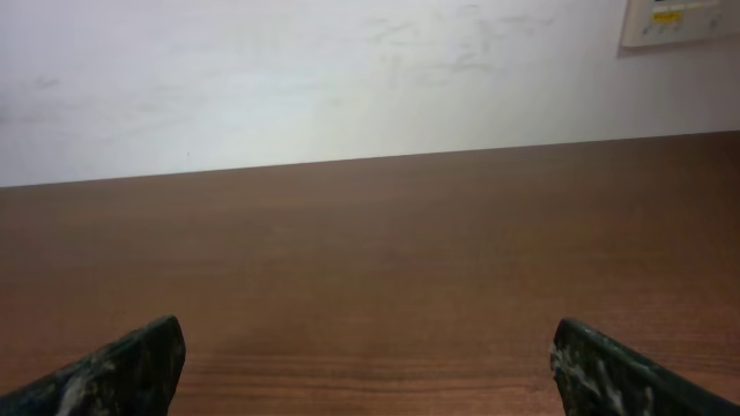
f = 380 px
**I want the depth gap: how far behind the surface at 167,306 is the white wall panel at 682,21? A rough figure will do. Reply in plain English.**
6 in.

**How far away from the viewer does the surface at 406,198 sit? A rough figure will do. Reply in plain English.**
Maybe 20 in.

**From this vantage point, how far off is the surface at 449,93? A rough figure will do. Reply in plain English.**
It's 23 in away.

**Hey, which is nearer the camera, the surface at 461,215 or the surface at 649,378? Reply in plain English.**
Closer: the surface at 649,378

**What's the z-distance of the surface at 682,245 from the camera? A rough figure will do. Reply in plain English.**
Maybe 15 in.

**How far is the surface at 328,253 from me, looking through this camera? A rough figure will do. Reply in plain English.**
Approximately 16 in.

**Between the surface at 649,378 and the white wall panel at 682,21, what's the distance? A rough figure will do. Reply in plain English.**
Best guess: 26 in.

